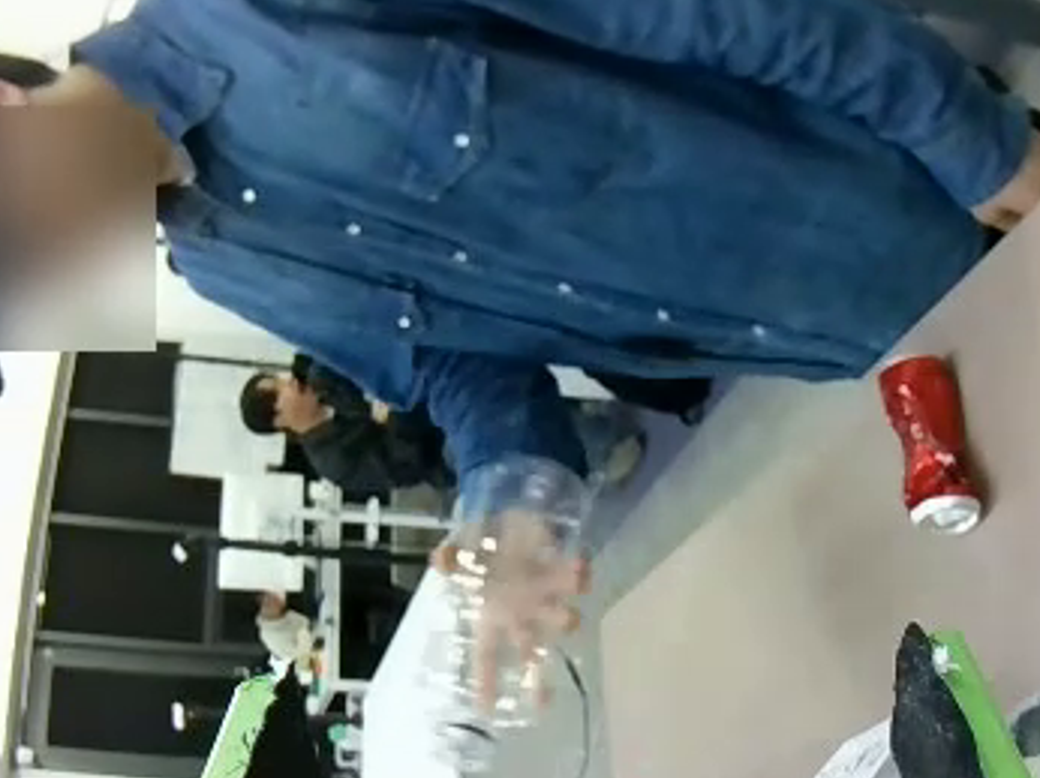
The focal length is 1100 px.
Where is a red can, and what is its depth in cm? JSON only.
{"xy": [921, 385], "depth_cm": 77.7}
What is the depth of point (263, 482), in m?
4.331
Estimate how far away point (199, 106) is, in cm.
78.9
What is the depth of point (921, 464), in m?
0.762
